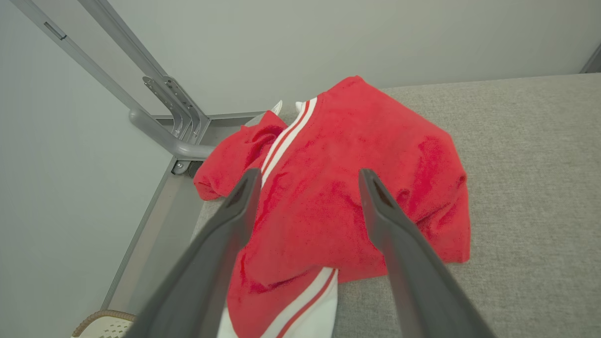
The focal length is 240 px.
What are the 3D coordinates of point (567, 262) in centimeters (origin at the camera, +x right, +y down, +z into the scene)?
(14.8, 5.2, 12.6)

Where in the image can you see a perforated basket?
(99,329)

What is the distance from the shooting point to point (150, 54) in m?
0.501

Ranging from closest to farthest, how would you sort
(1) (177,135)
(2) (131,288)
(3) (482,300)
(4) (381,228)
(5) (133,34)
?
(4) (381,228), (3) (482,300), (5) (133,34), (2) (131,288), (1) (177,135)

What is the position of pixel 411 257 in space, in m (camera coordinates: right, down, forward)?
(0.032, 0.026, 0.070)

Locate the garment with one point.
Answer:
(382, 140)

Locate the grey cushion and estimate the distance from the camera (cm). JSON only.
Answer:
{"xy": [540, 155], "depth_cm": 15.8}

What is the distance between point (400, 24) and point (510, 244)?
39.2 centimetres

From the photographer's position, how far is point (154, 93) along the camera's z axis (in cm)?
55.6

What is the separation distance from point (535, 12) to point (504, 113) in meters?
0.340

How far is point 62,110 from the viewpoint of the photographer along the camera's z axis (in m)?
0.392

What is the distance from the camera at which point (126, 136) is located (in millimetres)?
503

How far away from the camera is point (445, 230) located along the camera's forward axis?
12.6 cm

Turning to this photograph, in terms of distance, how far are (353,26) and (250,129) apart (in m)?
0.309

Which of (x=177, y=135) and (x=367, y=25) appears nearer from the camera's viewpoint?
(x=367, y=25)

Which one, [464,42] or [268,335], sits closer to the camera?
[268,335]

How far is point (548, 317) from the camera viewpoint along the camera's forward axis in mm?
117

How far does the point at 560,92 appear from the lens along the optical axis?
0.587 ft

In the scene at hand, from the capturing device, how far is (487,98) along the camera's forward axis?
19.4cm

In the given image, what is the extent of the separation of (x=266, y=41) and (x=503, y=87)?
15.25 inches
